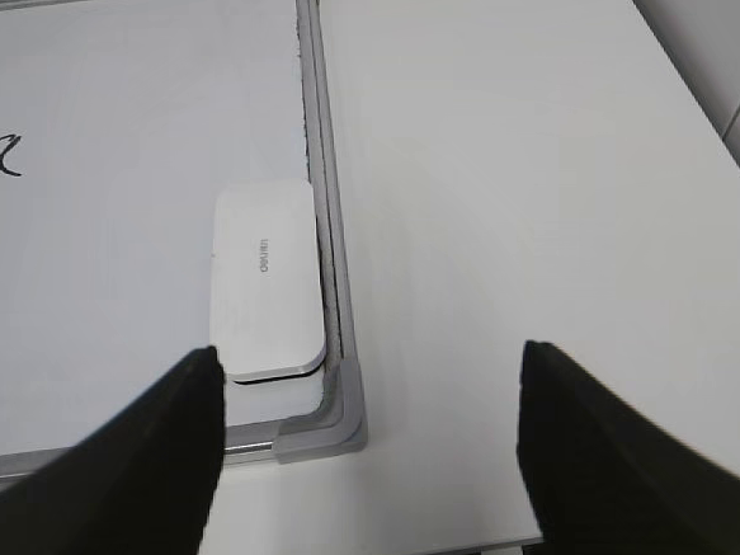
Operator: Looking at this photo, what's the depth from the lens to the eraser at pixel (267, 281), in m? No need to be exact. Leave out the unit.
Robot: 0.37
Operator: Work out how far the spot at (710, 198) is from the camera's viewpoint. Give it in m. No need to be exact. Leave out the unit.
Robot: 0.40
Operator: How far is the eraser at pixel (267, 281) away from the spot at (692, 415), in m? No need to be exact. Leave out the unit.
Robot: 0.24
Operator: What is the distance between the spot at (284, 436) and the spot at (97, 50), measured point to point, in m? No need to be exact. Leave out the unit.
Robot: 0.39
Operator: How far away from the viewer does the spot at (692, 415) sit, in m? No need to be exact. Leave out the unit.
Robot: 0.32
